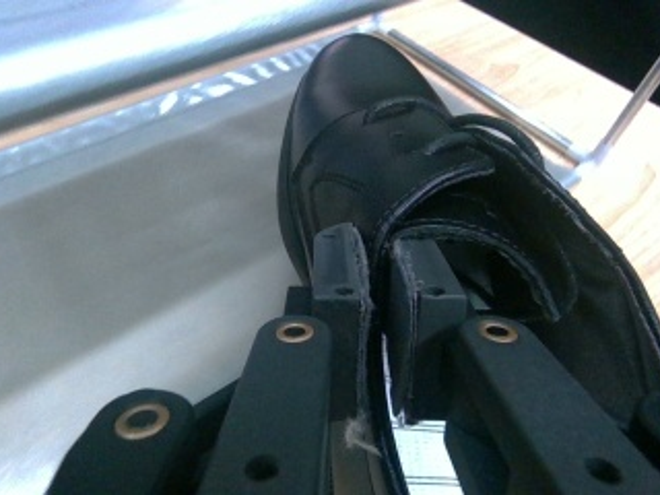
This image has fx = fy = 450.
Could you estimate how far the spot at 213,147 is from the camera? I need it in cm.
34.3cm

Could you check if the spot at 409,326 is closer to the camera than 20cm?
yes

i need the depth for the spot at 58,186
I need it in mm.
308mm

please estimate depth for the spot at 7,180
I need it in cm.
30.8cm

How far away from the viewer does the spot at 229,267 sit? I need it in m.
0.278m

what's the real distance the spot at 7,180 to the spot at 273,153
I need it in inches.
7.3in

